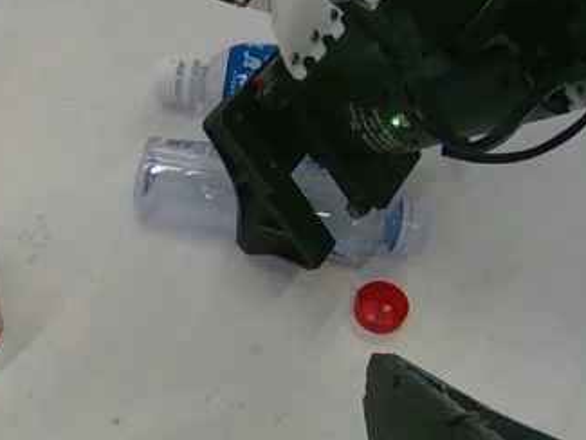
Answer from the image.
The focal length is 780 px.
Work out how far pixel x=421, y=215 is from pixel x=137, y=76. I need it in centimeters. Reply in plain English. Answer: The vector from pixel x=421, y=215 to pixel x=137, y=76 has a length of 23.3cm.
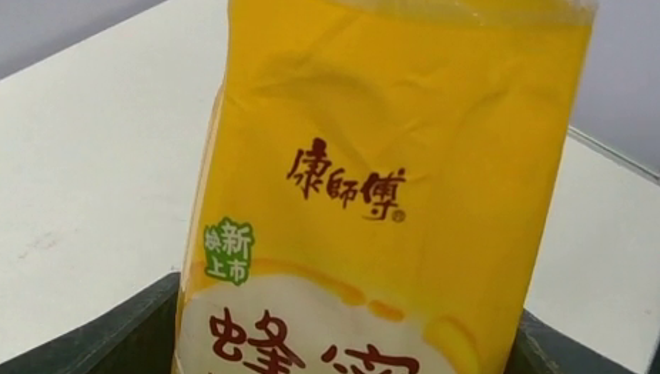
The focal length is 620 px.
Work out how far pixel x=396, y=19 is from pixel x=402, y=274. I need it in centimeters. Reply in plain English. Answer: The vector from pixel x=396, y=19 to pixel x=402, y=274 has a length of 3.2cm.
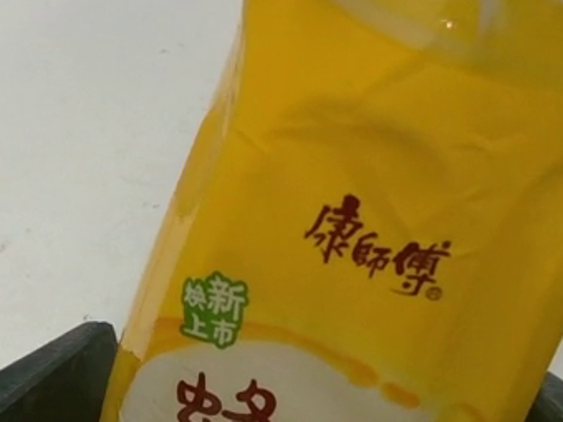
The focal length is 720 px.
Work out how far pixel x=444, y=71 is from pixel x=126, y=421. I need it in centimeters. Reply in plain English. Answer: The vector from pixel x=444, y=71 to pixel x=126, y=421 has a length of 5.7cm.
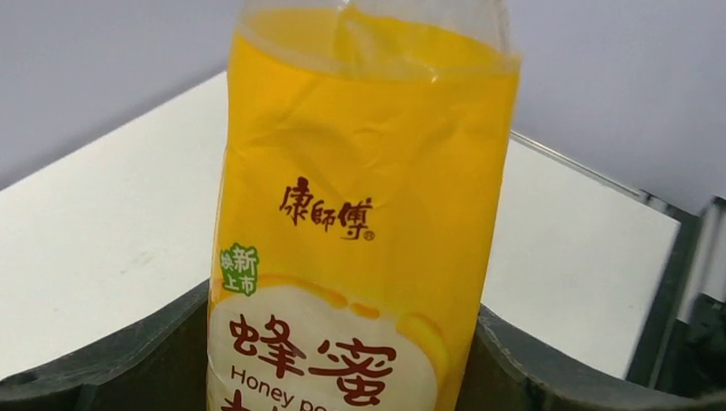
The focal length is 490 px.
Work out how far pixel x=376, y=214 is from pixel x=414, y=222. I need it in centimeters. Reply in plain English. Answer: The vector from pixel x=376, y=214 to pixel x=414, y=222 has a length of 0.7cm.
